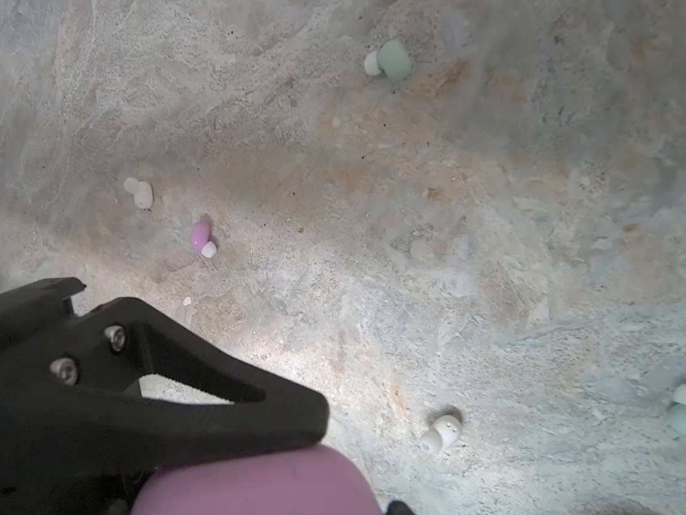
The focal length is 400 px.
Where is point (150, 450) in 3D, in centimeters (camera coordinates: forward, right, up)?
(7.4, -4.0, -3.8)

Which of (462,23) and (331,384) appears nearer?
(462,23)

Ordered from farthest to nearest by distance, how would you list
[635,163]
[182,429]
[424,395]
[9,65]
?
[9,65] > [424,395] > [635,163] > [182,429]

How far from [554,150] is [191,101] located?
246 mm

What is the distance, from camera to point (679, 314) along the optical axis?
0.239 m

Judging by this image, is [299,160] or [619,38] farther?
[299,160]

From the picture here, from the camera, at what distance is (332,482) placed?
3.15 inches

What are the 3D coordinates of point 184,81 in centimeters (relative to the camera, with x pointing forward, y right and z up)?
(31.2, -12.9, 13.1)

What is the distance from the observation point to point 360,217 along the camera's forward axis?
27.9 cm

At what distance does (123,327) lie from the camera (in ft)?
0.333

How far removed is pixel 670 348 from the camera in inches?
9.48

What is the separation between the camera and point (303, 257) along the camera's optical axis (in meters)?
0.291

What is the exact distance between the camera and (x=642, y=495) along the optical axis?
24.5cm

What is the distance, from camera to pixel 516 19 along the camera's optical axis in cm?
25.3

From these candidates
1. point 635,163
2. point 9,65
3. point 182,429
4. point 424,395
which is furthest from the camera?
point 9,65

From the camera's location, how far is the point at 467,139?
261 millimetres

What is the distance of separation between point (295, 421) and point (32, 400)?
56 millimetres

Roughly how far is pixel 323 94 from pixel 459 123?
87 millimetres

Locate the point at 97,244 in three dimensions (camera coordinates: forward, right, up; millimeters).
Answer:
(347, -237, 12)

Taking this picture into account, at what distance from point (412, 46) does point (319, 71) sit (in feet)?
0.190

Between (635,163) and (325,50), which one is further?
(325,50)

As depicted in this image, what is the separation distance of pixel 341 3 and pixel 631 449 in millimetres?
291

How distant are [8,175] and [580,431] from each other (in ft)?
1.785
